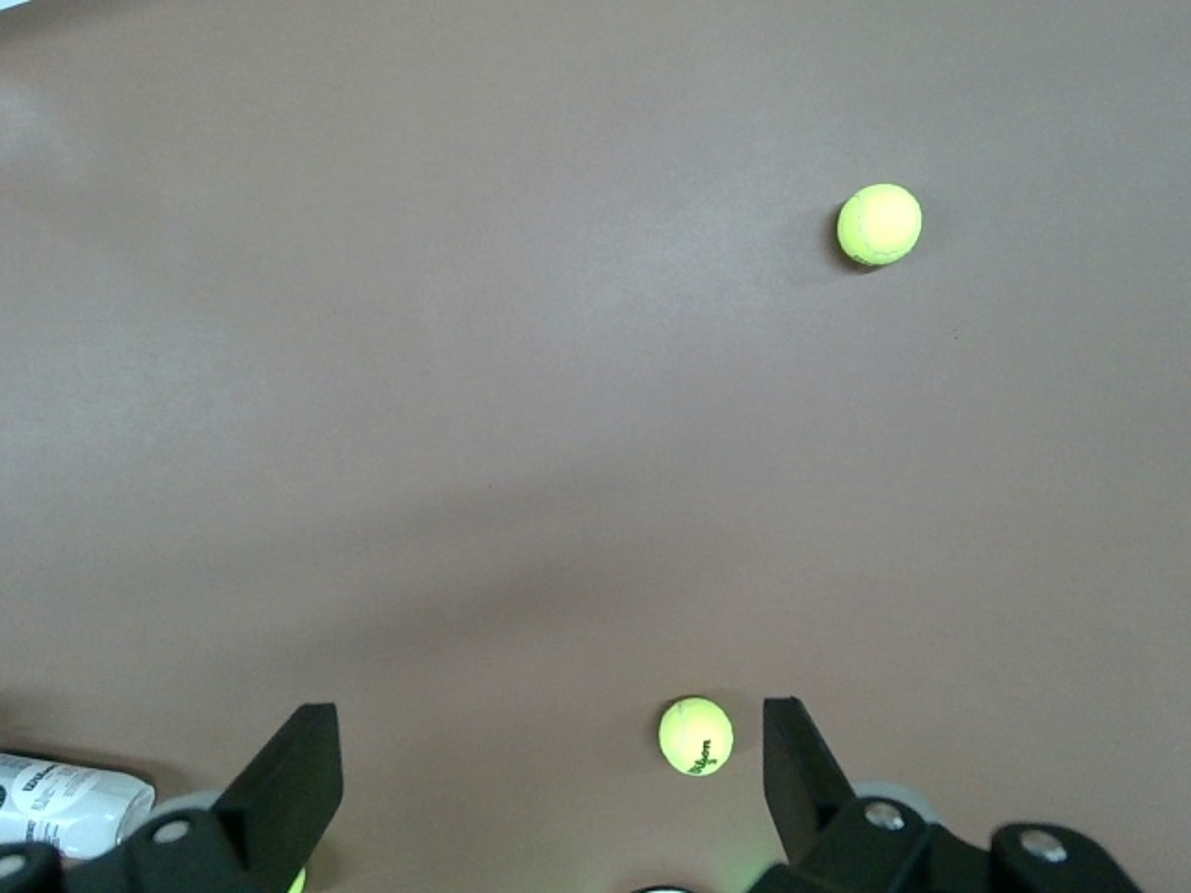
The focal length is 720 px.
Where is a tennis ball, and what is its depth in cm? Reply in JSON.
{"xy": [696, 730], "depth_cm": 64.5}
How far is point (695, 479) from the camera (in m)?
0.666
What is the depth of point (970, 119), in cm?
61.6
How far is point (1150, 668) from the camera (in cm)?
68.3
